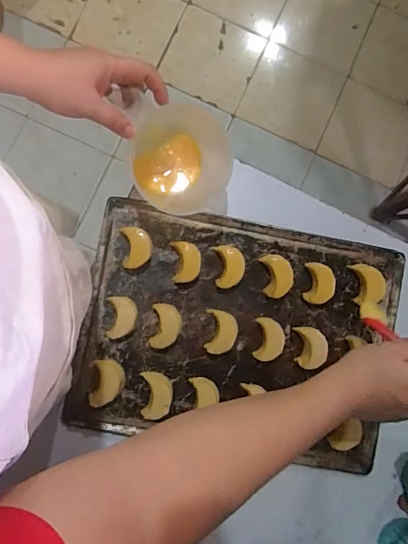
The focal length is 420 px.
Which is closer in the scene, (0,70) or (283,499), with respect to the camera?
(0,70)

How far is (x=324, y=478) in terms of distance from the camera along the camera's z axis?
0.613 m

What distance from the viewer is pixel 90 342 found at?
0.597m

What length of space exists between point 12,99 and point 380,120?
1.247 m

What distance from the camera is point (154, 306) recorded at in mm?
596

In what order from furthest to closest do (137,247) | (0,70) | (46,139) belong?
(46,139), (137,247), (0,70)

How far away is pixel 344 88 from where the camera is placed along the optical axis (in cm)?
146.0

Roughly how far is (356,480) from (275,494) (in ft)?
0.401

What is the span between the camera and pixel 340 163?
148.0 cm

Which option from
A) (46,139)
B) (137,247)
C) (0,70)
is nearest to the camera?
(0,70)

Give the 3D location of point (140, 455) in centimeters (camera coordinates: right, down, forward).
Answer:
(-5.0, 14.6, 33.0)

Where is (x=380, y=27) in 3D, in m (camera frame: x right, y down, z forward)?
(0.657, -0.912, 1.549)

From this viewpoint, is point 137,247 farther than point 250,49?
No

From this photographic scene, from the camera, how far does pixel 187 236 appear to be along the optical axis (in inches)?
24.24

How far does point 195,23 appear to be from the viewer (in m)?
1.483

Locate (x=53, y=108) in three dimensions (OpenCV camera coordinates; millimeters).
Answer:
(-150, -163, 414)

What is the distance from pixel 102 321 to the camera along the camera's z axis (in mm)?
596

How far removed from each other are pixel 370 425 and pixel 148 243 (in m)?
0.433

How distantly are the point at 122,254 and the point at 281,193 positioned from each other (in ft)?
0.866

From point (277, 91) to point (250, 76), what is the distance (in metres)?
0.111

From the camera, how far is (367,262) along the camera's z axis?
63.4cm

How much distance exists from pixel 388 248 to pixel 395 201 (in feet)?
2.409

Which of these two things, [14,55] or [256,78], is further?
[256,78]
